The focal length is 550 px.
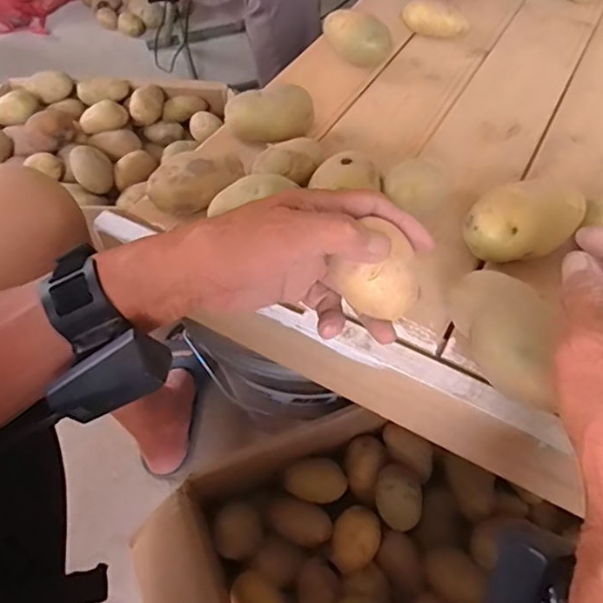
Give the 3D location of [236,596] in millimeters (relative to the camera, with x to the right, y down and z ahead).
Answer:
(-68, 304, 589)

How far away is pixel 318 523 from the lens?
0.650 meters

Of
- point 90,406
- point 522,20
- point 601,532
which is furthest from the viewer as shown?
point 522,20

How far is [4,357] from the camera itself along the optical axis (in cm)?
32.6

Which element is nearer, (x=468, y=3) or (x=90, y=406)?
(x=90, y=406)

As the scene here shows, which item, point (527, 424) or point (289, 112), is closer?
point (527, 424)

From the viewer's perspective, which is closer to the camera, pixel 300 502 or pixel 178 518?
pixel 178 518

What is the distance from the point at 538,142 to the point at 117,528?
721mm

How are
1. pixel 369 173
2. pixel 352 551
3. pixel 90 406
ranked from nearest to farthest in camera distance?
pixel 90 406 < pixel 369 173 < pixel 352 551

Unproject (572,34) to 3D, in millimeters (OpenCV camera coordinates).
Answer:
(341, -337, 674)

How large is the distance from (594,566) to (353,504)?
0.459 metres

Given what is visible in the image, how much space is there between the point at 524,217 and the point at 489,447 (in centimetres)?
17.7

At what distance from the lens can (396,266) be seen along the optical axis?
1.067ft

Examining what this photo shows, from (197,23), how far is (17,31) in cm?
48.4

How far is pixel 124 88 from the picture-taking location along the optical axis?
0.867 meters

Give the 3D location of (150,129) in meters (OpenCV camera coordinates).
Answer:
(-0.250, -0.285, 0.881)

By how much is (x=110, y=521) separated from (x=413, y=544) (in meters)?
0.417

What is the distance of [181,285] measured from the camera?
322 mm

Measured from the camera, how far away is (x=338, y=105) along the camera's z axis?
23.31 inches

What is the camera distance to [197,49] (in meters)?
1.397

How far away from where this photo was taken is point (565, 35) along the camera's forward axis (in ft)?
2.217

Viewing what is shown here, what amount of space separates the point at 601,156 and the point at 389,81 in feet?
0.789

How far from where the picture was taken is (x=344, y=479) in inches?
26.21
